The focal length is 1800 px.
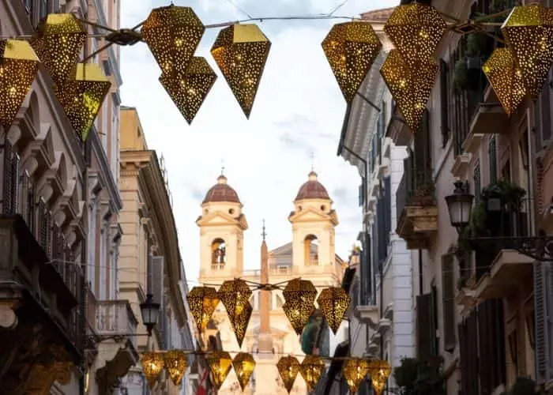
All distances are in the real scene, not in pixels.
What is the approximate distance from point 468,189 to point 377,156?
752 inches

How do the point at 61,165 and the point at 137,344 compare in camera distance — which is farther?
the point at 137,344

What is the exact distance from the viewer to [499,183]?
73.8 ft

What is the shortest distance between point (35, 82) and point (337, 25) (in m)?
12.3

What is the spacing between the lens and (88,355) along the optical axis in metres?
36.1

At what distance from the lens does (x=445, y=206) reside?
31969 mm

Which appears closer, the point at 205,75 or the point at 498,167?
the point at 205,75

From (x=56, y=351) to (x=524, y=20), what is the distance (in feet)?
34.7

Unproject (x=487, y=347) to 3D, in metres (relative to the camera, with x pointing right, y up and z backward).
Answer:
(3.11, -2.22, -26.44)

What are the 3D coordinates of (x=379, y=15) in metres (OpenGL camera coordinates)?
(2.69, 4.76, -46.91)

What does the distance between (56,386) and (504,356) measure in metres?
8.39

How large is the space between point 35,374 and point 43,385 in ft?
2.02

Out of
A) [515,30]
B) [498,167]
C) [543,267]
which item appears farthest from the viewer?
[498,167]

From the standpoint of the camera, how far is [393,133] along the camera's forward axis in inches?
1516

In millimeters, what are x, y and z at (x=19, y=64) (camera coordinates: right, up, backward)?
(-2190, 1134, -15289)

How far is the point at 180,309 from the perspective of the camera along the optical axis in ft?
232

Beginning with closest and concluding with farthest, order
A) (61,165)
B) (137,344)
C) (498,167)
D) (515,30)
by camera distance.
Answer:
(515,30)
(498,167)
(61,165)
(137,344)

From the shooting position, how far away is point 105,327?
36.9 metres

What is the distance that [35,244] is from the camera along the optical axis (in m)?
20.5

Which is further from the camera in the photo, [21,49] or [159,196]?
[159,196]

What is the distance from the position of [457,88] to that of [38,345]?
7607mm

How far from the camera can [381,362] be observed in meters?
36.2

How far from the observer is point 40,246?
822 inches
